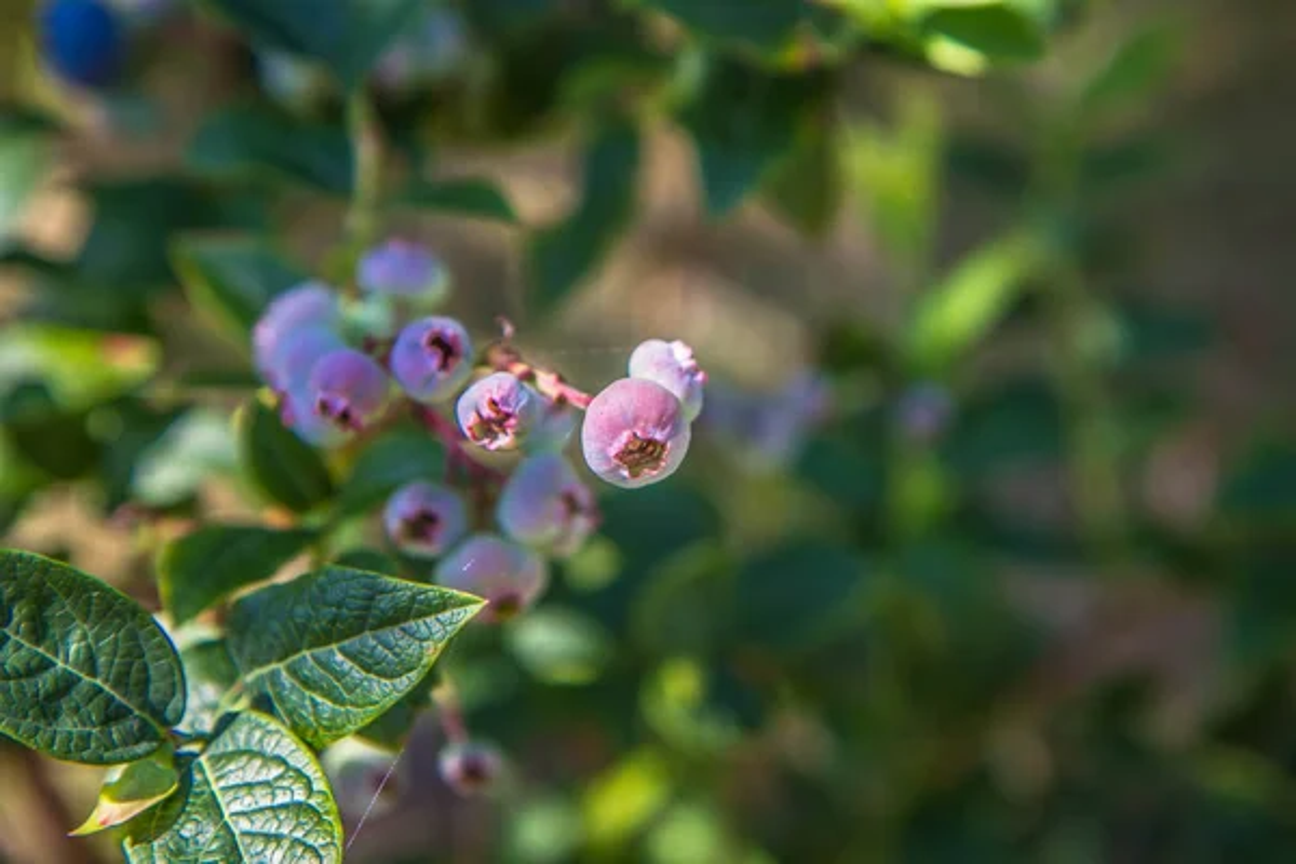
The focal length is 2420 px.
[request] From the camera, how far is the reddish stem at [534, 376]?
A) 25.9 cm
B) 44.3 cm
[reply] A)
[request] I'm checking: the green leaf at [342, 644] further than 40 cm from the camera?
A) No
B) Yes
[reply] A)
[request] Give me the depth of the unripe blueberry at [633, 433].
A) 51.0 cm
B) 24.1 cm
[reply] B)
